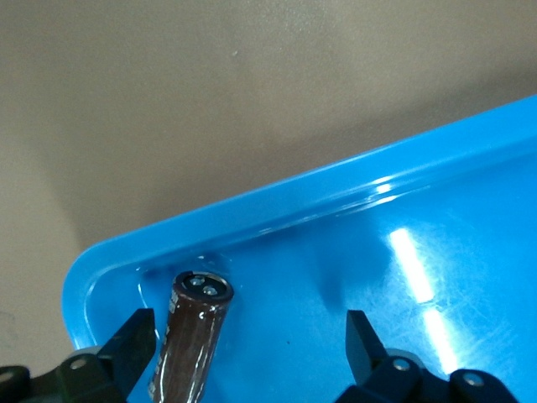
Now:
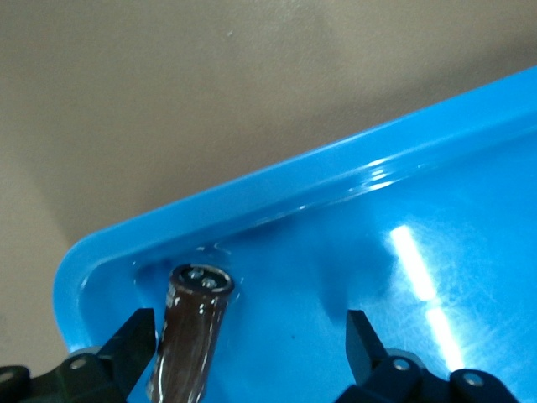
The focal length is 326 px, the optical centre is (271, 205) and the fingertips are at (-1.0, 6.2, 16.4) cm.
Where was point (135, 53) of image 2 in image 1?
[144, 69]
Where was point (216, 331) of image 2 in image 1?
[216, 335]
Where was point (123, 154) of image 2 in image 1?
[131, 164]
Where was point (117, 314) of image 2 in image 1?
[121, 314]
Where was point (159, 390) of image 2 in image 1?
[161, 391]
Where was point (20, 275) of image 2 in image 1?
[29, 276]
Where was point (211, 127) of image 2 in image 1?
[215, 141]
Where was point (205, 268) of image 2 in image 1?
[207, 275]
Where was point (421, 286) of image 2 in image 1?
[420, 291]
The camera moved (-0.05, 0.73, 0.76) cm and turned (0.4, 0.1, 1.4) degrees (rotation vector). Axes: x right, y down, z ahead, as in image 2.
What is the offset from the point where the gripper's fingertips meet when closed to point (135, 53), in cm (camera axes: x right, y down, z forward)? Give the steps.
Match in image 1: (144, 69)
Lens distortion: small
Without the rotation = (144, 69) rotated by (-0.4, -0.1, -1.4) degrees = (140, 75)
Shift in y = 75 − 53 = 22 px
Pixels from centre = 75 − 205 = -130 px
Depth = (focal length × move down − pixels from centre × move ahead) ÷ shift = (326 × 0.73 − (-130) × 0.76) ÷ 22 = (237.98 − (-98.8)) ÷ 22 = 336.78 ÷ 22 = 15.3 cm
Right of the camera = (x − centre x) × depth ÷ focal length = (135 − 271) × 15.3 ÷ 326 = -6.4 cm
Down from the camera = (y − centre y) × depth ÷ focal length = (53 − 205) × 15.3 ÷ 326 = -7.1 cm
Offset = (right, down, depth) − fingertips = (-6.4, -7.1, 15.3) − (-1.0, 6.2, 16.4) = (-5.4, -13.3, -1.1) cm
Between the fingers? no
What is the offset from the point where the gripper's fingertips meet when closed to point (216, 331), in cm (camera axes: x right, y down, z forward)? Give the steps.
Match in image 1: (216, 335)
Lens distortion: small
Without the rotation = (216, 335) rotated by (-0.4, -0.1, -1.4) degrees = (218, 339)
Shift in y = 339 − 331 = 8 px, too small to triangulate
Depth ≈ 14.5 cm
Right of the camera = (x − centre x) × depth ÷ focal length = (216 − 271) × 14.5 ÷ 326 = -2.4 cm
Down from the camera = (y − centre y) × depth ÷ focal length = (331 − 205) × 14.5 ÷ 326 = 5.6 cm
Offset = (right, down, depth) − fingertips = (-2.4, 5.6, 14.5) − (-1.0, 6.2, 16.4) = (-1.4, -0.6, -1.9) cm
Between the fingers? yes
